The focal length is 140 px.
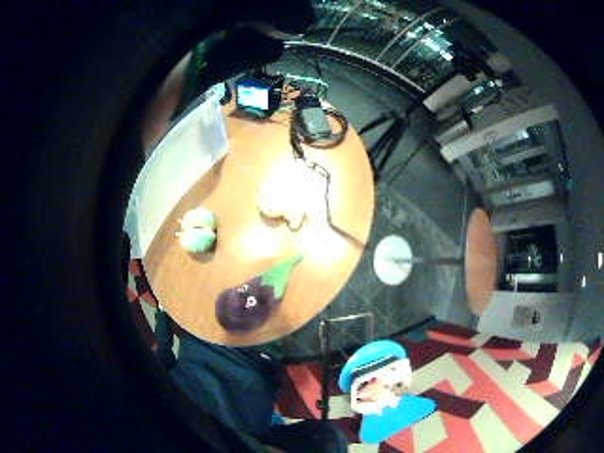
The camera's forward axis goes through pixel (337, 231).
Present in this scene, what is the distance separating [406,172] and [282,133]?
1.996m

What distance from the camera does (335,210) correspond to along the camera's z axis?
342mm

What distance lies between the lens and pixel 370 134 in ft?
5.357

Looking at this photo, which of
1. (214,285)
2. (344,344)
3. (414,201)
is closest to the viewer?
(214,285)

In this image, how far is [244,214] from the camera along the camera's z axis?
0.921ft

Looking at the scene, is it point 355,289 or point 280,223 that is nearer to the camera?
point 280,223

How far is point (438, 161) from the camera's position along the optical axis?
2070 millimetres

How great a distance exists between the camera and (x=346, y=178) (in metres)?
0.362

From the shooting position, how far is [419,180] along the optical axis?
1884mm

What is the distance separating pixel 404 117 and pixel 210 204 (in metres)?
0.706

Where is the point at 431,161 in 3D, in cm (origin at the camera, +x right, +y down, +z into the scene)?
(161.3, -121.6, 202.1)

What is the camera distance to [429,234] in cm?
174.6

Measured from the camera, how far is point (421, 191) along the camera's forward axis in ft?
6.067

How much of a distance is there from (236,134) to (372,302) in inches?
67.29

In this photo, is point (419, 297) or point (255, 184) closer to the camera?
point (255, 184)

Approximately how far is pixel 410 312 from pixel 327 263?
6.106 feet

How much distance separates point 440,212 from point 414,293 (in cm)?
126.2

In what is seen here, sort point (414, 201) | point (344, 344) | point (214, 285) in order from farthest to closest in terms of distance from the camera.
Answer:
point (414, 201)
point (344, 344)
point (214, 285)

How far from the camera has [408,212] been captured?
1.735 m

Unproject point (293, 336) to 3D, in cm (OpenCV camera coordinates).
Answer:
(-44.8, 106.6, 118.9)

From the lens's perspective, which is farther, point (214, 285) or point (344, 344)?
point (344, 344)

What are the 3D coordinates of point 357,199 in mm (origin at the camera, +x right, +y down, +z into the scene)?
(51, -84, 365)

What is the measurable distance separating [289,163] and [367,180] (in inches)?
8.26
